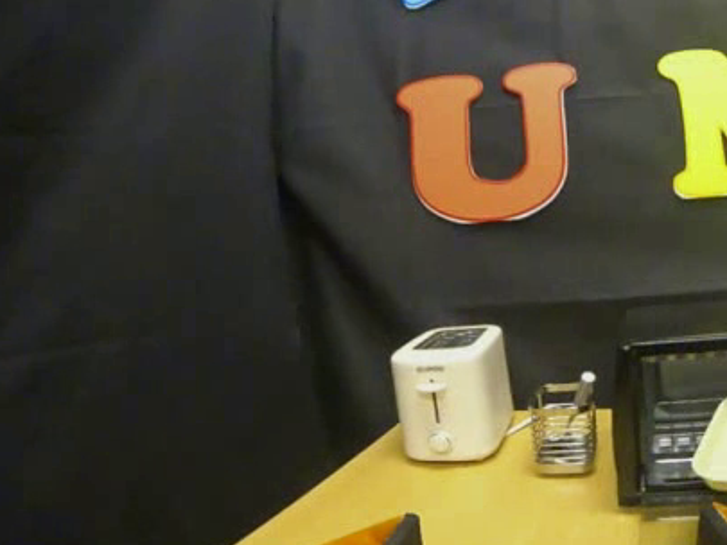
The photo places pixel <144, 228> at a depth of 76.7 cm.
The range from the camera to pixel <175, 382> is 78.5 cm.
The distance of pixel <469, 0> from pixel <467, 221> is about 44.0 cm.
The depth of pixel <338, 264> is 100.1 cm.
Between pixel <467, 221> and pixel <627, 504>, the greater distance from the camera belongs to pixel <467, 221>.
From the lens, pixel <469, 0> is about 88.2 cm away.
